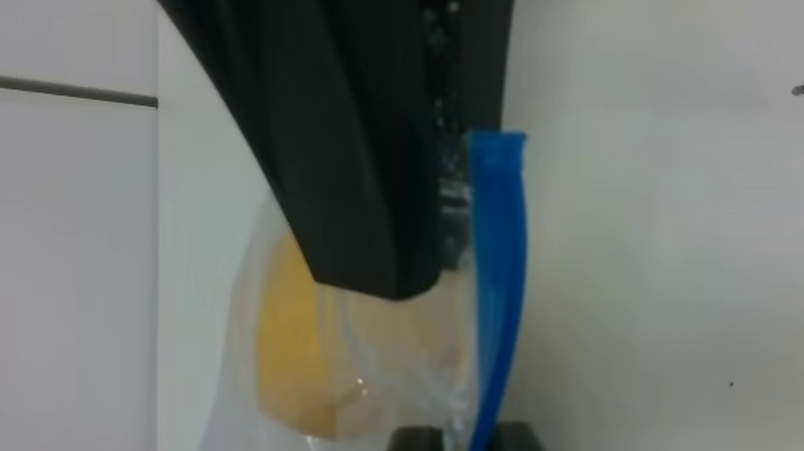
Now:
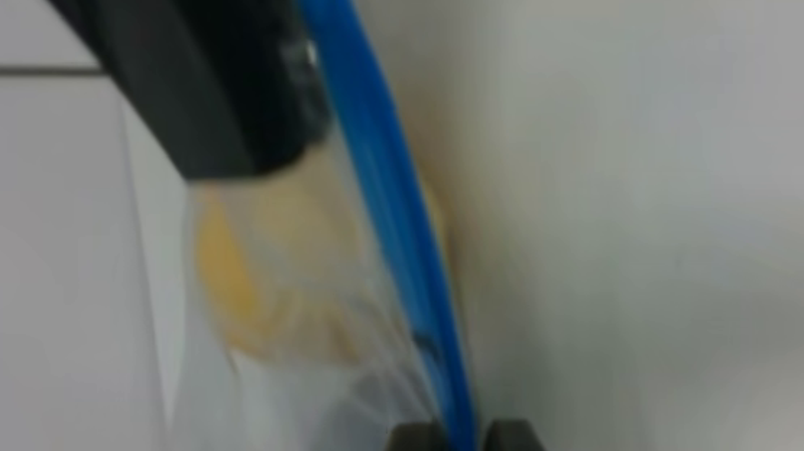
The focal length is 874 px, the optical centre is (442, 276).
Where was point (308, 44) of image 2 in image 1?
[460, 191]
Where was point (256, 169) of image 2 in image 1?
[396, 296]
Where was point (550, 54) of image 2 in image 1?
[614, 177]
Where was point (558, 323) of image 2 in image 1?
[593, 431]
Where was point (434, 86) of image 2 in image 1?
hidden
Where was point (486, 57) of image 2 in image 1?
[549, 169]
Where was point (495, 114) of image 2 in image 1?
[552, 224]
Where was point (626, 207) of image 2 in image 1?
[675, 331]
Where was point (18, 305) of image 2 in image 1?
[27, 332]
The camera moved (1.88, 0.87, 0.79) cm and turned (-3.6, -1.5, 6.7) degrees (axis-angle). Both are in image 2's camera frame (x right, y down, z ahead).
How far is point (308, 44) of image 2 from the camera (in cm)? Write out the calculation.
In image 1: (460, 191)
Lens distortion: small
With the camera's turn undone = (460, 191) rotated by (3.6, 1.5, -6.7) degrees = (470, 132)
Shift in x = 470 - 308 = 162 px
Pixels from centre = 470 - 442 = 28 px
Depth = (focal length * move right - pixels from centre * move ahead) / shift = (874 * 1.88 - 28 * 0.79) / 162 = (1643.12 - 22.12) / 162 = 1621 / 162 = 10.0 cm
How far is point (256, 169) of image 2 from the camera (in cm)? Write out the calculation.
In image 1: (396, 296)
Lens distortion: small
With the camera's turn undone = (396, 296) rotated by (3.6, 1.5, -6.7) degrees = (418, 245)
Shift in x = 418 - 256 = 162 px
Pixels from centre = 418 - 442 = -24 px
Depth = (focal length * move right - pixels from centre * move ahead) / shift = (874 * 1.88 - (-24) * 0.79) / 162 = (1643.12 - (-18.96)) / 162 = 1662.08 / 162 = 10.3 cm
